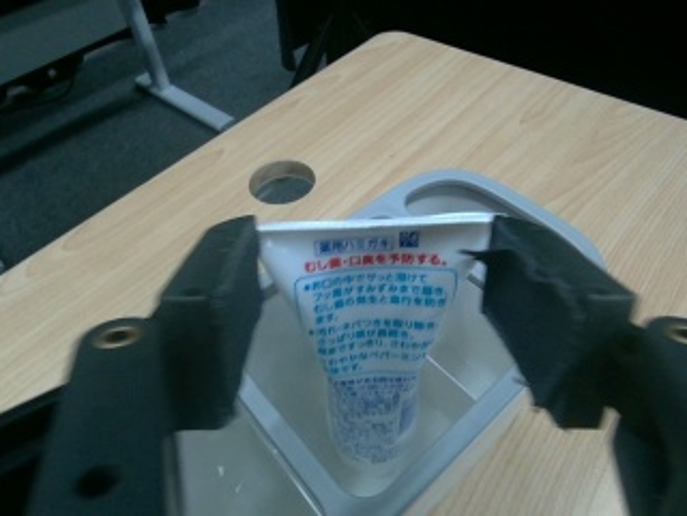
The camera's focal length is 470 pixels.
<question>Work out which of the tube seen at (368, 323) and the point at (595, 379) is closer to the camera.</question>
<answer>the point at (595, 379)</answer>
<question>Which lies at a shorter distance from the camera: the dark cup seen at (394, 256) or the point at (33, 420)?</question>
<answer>dark cup not found</answer>
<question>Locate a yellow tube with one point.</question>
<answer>no yellow tube in this image</answer>
